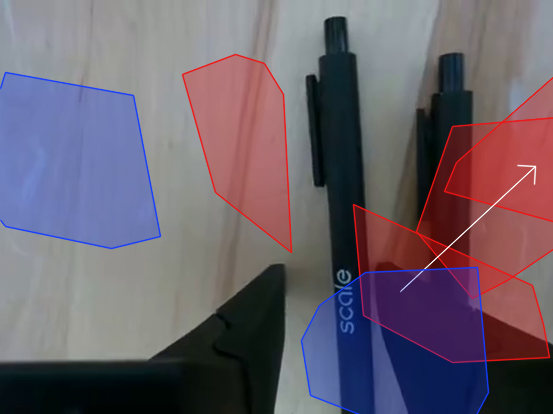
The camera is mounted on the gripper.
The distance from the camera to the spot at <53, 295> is 103 millimetres.
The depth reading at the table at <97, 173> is 93 millimetres.
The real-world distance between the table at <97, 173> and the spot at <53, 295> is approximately 38 millimetres.
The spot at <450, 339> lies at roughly 63 millimetres from the camera.
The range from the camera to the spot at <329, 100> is 79 millimetres.
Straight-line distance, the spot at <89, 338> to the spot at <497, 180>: 111 millimetres.
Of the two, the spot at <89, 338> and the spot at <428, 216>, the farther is the spot at <89, 338>.
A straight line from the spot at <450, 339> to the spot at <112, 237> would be 80 millimetres long.
